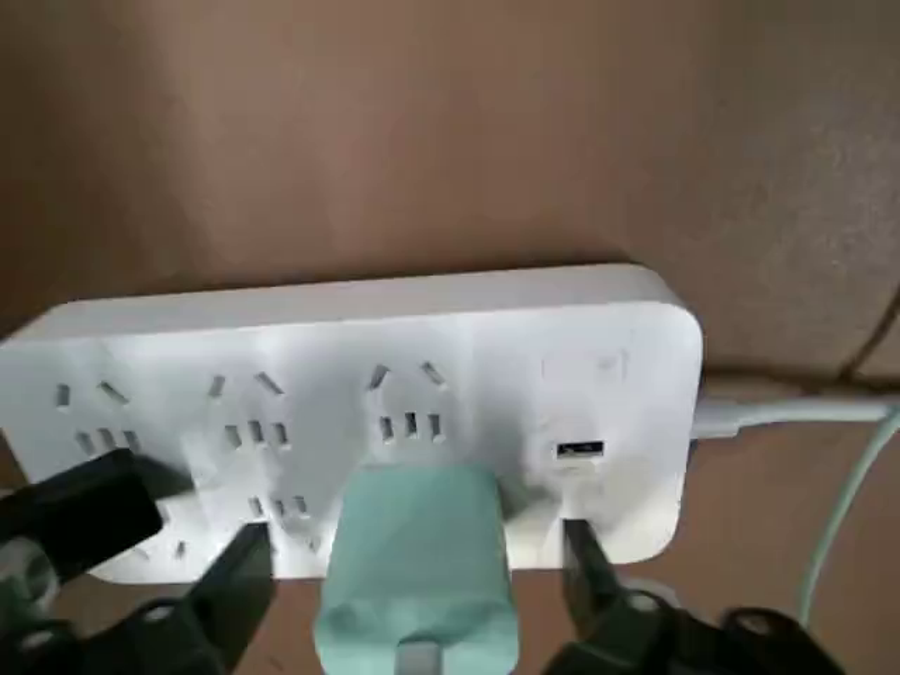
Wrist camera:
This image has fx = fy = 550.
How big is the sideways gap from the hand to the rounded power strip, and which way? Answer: Left: 1.7 centimetres
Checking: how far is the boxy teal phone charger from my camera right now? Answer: About 11.7 centimetres
